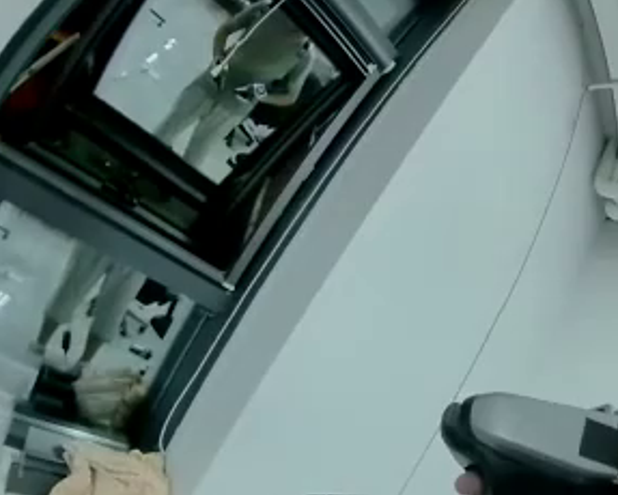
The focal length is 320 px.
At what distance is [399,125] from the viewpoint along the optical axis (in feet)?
2.700

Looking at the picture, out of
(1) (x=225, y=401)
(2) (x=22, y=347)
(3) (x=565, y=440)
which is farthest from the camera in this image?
(2) (x=22, y=347)

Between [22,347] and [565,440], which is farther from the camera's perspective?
[22,347]

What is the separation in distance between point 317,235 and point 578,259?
1597mm

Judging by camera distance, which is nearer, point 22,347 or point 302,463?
point 302,463

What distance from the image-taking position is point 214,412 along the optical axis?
2.279ft

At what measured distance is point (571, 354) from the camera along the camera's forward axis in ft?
4.534

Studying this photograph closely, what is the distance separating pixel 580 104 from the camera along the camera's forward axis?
3.947 ft

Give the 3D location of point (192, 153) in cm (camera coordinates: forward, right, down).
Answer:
(139.2, -48.5, -40.8)

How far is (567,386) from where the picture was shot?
1299 mm

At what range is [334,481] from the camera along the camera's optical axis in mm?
791

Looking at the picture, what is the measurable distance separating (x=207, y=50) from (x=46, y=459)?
4.707 ft

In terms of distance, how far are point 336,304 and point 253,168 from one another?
693 millimetres

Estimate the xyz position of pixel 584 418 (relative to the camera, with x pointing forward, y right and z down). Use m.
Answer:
(0.112, 0.134, 0.073)

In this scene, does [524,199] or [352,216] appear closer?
[352,216]

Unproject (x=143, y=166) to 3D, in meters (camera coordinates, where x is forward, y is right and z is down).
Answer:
(1.287, -0.658, -0.347)

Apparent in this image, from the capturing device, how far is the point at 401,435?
92.2 cm

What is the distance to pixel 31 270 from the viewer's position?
2.796ft

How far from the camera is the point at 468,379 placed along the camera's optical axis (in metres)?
1.072

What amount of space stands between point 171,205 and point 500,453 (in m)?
1.337

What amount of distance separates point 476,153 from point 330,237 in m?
0.480

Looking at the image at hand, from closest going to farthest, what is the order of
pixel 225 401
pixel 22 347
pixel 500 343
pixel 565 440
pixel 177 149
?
pixel 565 440 → pixel 225 401 → pixel 22 347 → pixel 500 343 → pixel 177 149

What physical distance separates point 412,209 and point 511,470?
0.685 metres
